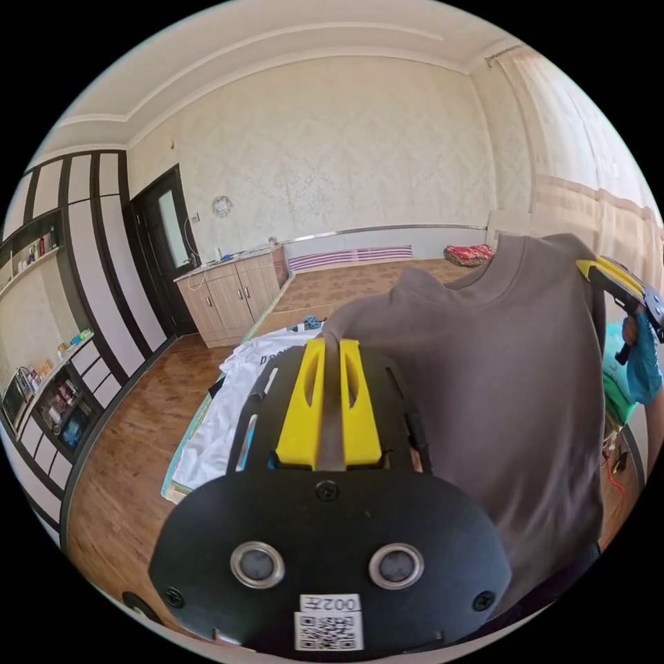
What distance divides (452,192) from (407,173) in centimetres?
52.8

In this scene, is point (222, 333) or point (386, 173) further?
point (222, 333)

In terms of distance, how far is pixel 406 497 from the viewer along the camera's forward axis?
4.3 centimetres

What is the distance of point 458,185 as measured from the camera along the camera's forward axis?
1443 millimetres

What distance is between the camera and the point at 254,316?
1.895 meters

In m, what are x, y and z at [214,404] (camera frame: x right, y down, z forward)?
(-0.410, 0.227, 0.573)

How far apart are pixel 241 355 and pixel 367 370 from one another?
787 mm

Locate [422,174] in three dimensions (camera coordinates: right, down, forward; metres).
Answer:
(0.896, -1.648, 1.439)

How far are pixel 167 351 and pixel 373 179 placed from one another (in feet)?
11.242

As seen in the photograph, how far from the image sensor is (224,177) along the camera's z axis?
4.780ft

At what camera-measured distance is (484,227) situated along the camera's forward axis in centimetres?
164.8

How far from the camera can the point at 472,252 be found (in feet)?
5.155

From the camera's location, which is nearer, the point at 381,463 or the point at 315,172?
the point at 381,463

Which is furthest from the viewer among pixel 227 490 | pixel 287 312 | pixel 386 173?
pixel 386 173

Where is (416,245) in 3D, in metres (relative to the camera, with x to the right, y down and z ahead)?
(0.871, -0.972, 1.823)

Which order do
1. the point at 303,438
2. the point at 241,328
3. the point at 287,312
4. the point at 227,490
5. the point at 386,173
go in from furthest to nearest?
the point at 241,328 → the point at 386,173 → the point at 287,312 → the point at 303,438 → the point at 227,490

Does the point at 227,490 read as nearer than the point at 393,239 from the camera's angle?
Yes

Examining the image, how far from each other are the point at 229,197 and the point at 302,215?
86.2cm

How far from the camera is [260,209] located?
1.682 m

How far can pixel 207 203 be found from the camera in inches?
63.01

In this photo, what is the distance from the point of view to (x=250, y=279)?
1.679m

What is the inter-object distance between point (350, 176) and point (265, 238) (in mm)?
1082

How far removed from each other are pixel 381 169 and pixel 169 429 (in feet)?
9.935
